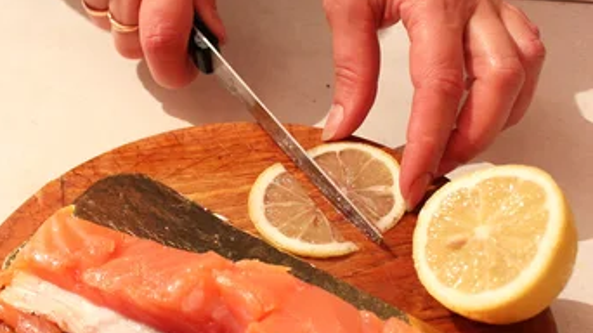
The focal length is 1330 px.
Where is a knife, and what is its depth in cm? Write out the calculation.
Location: (273, 125)
Edges: (191, 32), (385, 248)
Size in pixels = sqrt((385 - 191)**2 + (248 - 32)**2) = 290 px
Real size ~ 12.9 cm
Depth = focal length * real size / size in pixels = 1330 * 12.9 / 290 = 59.2 cm
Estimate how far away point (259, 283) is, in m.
0.512
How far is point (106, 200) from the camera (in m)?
0.563
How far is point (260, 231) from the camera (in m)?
0.553
